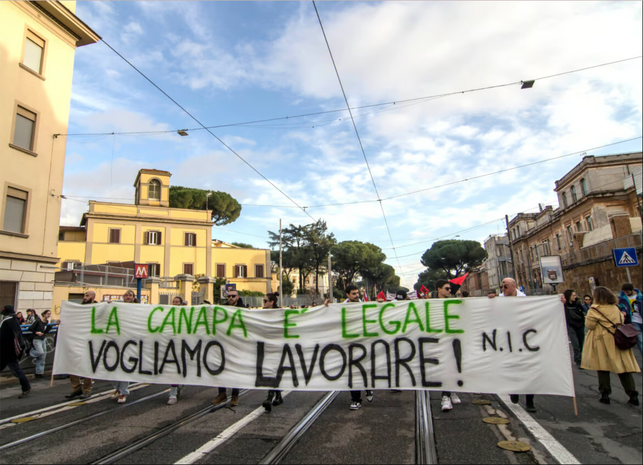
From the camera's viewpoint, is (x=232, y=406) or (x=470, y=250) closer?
(x=232, y=406)

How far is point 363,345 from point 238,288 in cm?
3749

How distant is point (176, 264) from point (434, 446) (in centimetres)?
3672

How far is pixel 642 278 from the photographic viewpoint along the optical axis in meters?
26.0

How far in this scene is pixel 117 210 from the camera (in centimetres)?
3659

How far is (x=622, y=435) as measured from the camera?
4.43 m

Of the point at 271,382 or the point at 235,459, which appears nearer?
the point at 235,459

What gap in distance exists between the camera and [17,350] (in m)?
7.56

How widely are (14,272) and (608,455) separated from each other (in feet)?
57.1

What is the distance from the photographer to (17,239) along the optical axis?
1521cm

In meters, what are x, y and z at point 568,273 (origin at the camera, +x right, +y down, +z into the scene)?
(21.72, 3.60, 37.06)

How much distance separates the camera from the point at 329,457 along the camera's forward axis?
4.05 metres

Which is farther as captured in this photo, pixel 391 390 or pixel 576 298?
pixel 576 298

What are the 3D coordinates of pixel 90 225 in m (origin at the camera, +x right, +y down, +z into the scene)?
(-19.39, -0.59, 35.34)

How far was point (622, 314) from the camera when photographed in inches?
236

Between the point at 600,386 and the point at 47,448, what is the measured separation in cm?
692

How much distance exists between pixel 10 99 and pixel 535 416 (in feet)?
60.9

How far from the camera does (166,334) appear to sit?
631cm

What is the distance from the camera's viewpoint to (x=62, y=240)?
1400 inches

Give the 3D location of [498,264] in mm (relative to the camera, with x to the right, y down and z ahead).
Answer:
(28428, 5075, 67750)

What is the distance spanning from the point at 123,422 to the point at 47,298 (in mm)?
13254

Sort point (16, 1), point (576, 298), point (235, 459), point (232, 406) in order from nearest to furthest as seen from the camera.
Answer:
1. point (235, 459)
2. point (232, 406)
3. point (576, 298)
4. point (16, 1)

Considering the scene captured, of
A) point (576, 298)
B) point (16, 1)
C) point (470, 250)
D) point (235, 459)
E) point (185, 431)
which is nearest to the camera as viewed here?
point (235, 459)
